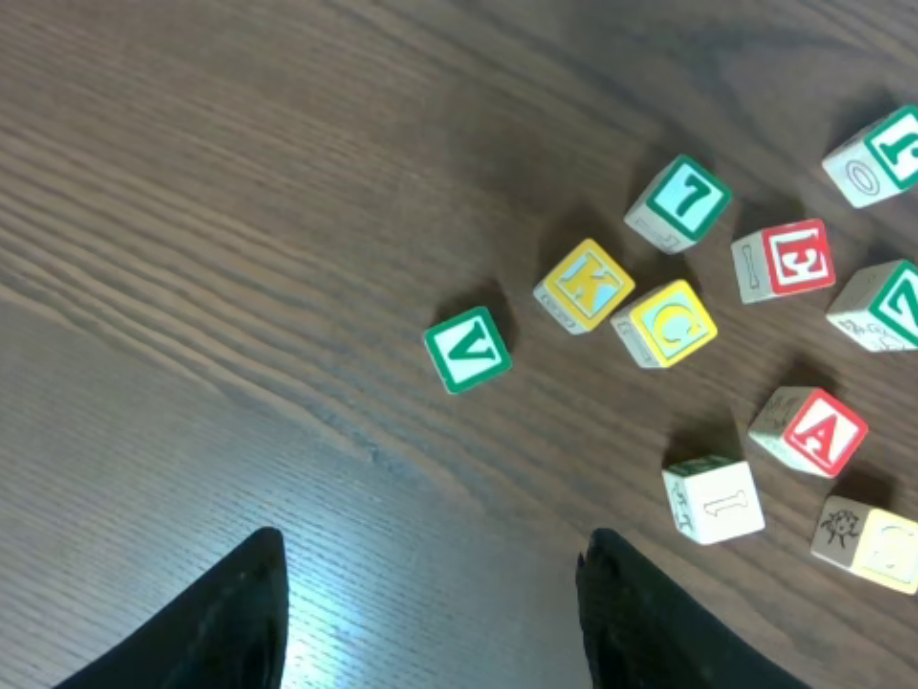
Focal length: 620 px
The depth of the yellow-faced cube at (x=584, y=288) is 27.1 cm.
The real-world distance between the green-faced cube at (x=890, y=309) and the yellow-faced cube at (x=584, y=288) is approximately 13.7 cm.
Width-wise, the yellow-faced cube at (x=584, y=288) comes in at 3.5 cm.
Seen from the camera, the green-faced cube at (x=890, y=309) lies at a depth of 27.2 cm.
